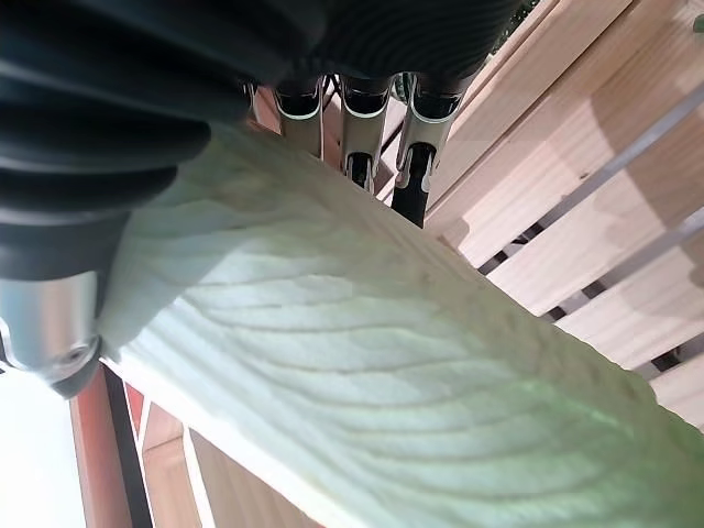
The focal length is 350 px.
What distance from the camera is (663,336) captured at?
0.756 ft

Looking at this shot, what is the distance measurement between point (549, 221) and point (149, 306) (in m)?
0.285

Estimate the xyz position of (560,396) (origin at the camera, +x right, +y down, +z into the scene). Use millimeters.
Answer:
(52, 27, 81)

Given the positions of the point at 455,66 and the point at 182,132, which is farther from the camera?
the point at 455,66

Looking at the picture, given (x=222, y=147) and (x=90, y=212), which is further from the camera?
(x=222, y=147)

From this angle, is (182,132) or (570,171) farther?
(570,171)

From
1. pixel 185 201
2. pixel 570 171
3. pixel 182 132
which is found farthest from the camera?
pixel 570 171

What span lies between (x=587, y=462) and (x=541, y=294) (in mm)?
238

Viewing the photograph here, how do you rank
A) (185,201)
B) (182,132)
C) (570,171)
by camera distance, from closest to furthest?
1. (182,132)
2. (185,201)
3. (570,171)

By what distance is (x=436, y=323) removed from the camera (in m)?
0.086

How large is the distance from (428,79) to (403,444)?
0.104 meters

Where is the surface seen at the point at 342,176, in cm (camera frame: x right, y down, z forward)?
(0.2, -3.4, 11.2)

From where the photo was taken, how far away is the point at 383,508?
0.283ft

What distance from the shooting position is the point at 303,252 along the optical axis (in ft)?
0.287

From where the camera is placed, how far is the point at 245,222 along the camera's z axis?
0.286 ft

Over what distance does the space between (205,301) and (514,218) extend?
0.276 metres

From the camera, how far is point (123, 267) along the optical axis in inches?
3.48

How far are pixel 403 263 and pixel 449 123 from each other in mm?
69

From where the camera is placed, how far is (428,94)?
116 mm

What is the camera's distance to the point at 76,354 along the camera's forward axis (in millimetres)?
89

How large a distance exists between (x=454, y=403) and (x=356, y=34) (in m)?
0.082

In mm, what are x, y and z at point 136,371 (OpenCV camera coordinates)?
(-55, 25, 97)

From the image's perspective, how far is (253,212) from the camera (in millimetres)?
88
